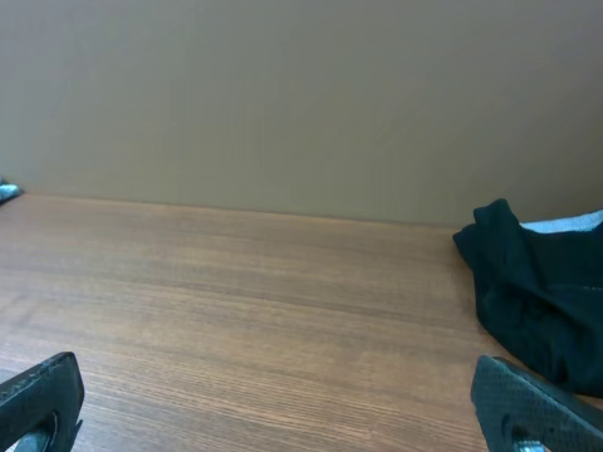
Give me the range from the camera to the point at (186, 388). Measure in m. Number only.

0.336

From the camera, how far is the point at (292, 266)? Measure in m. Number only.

0.513

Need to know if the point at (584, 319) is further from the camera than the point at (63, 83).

No.

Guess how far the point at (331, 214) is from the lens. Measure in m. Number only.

0.643

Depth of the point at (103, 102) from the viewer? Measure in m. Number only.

0.631

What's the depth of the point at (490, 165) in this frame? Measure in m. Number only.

0.560

